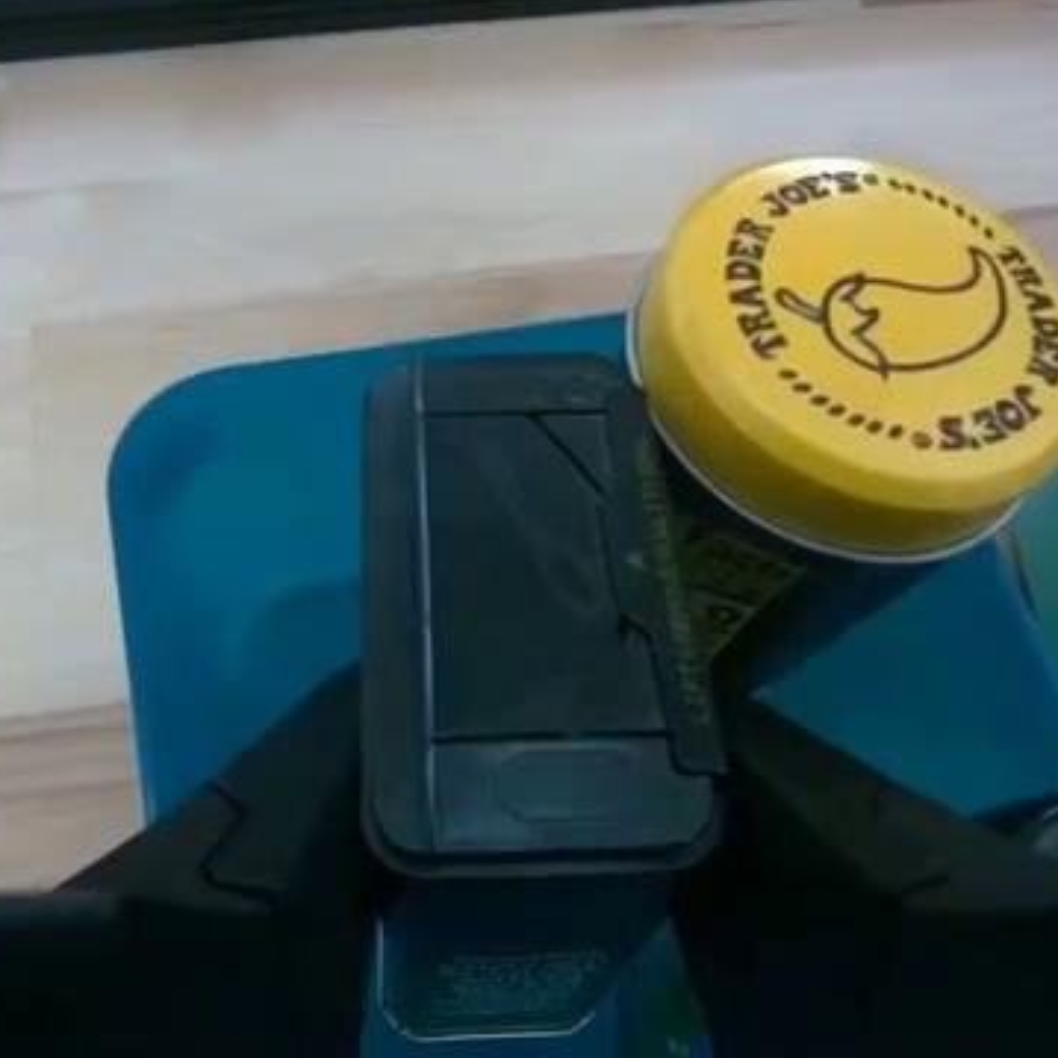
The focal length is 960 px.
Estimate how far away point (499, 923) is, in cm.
8.2
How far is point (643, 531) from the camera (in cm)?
8.9
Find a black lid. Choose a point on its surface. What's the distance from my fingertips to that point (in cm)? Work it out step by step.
Where the fingertips would meet: at (524, 704), depth: about 11.0 cm
Black lid: at (543, 752), depth: about 7.8 cm
Forward = object depth - fingertip depth = 7.8 - 11.0 = -3.2 cm
Right of the fingertips: about -0.1 cm
Down from the fingertips: about -0.2 cm
Straight-line distance = sqrt(forward^2 + right^2 + down^2) = sqrt((-3.2)^2 + (-0.1)^2 + (-0.2)^2) = 3.2 cm
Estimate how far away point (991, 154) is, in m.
0.276
